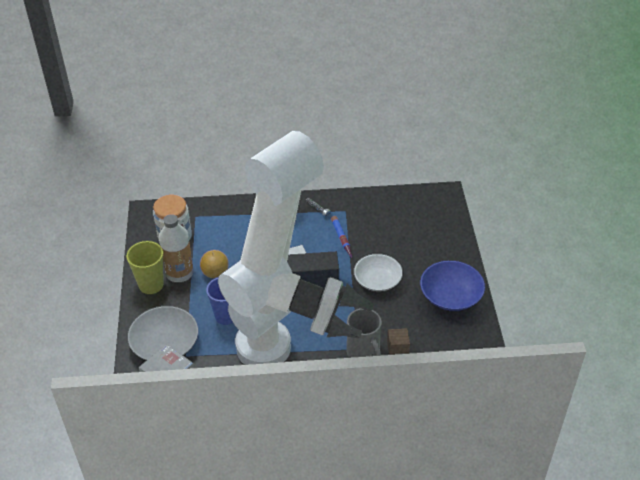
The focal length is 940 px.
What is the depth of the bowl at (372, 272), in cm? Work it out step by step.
Real size ≈ 10.7 cm
Endpoints: (354, 272), (401, 272)
Size in pixels = 401 - 354 = 47 px
Distance = focal length · real size / size in pixels = 940 · 10.7 / 47 = 214.0 cm
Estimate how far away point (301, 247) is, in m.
2.148
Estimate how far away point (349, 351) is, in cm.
197.1
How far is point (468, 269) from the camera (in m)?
2.118
